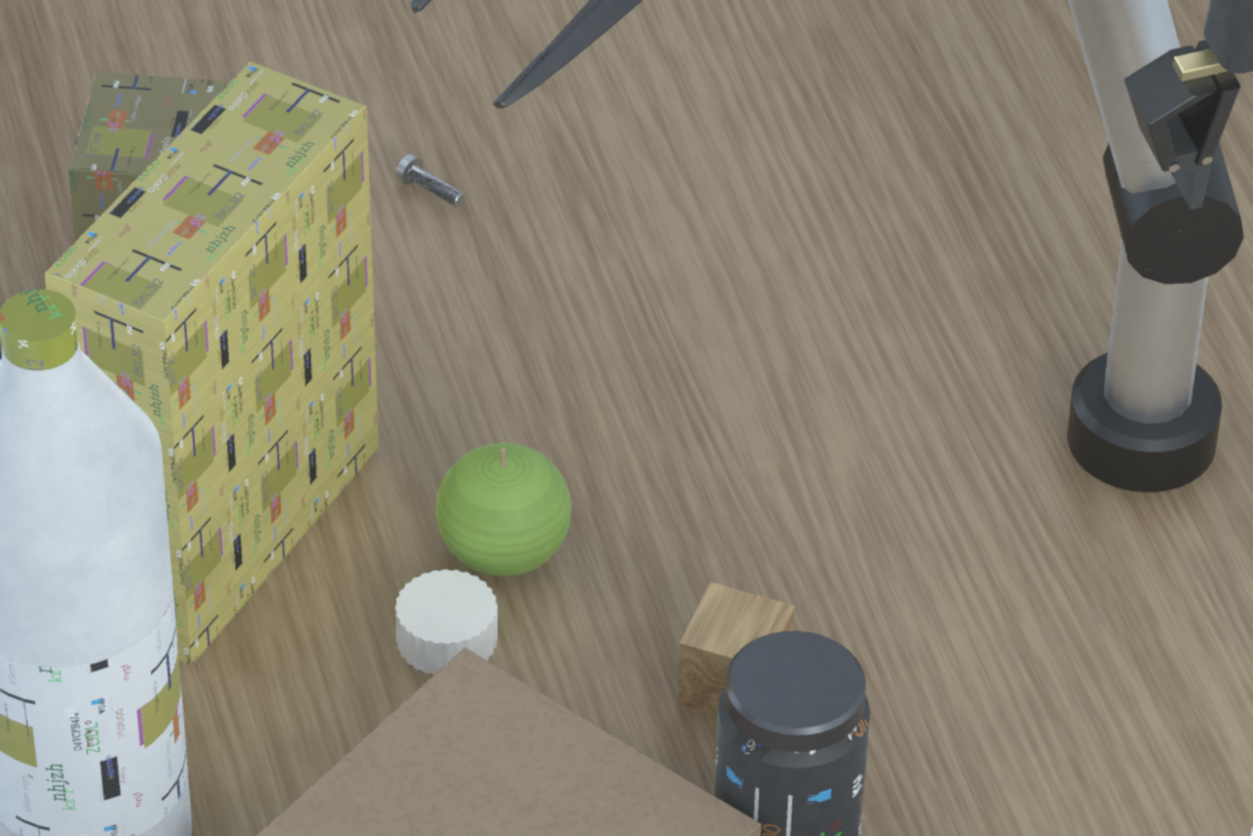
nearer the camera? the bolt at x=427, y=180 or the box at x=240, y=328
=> box
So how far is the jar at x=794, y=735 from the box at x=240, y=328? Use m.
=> 0.30
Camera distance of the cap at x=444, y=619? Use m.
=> 2.10
